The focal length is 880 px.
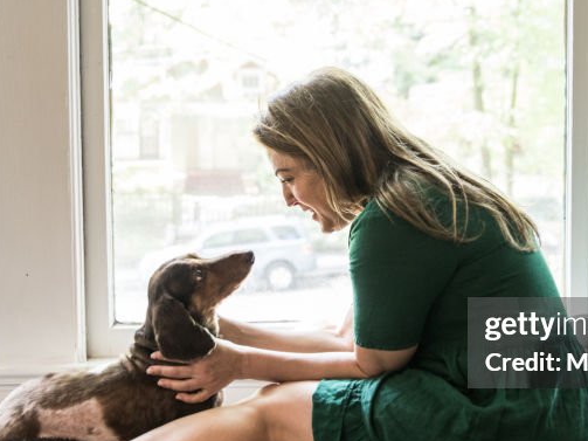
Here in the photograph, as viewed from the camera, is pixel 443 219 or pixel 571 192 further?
pixel 571 192

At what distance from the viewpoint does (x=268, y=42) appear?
2.12m

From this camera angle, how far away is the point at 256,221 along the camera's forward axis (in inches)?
85.6

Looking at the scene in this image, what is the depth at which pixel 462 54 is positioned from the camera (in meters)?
2.09

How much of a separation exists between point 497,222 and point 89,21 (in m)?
1.09

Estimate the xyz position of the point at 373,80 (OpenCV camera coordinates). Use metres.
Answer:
(0.19, -0.34, 2.12)

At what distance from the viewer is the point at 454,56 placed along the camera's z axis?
210 cm

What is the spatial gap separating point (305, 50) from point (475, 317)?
2.78 feet

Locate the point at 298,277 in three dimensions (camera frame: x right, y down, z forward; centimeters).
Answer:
(1, 14, 219)

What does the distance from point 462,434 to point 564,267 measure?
2.44ft

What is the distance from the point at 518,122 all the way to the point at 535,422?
824 millimetres

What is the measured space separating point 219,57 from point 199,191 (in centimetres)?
33

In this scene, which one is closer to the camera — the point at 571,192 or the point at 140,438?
the point at 140,438

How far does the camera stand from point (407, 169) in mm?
1640

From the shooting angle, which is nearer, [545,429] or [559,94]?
[545,429]

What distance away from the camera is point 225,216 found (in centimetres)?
218

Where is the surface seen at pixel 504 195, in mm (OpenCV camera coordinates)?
(407, -47, 1679)

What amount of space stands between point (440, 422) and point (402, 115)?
842 millimetres

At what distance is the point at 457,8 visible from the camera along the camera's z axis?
82.2 inches

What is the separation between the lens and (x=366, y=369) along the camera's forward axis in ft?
5.39

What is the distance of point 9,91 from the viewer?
6.65 ft
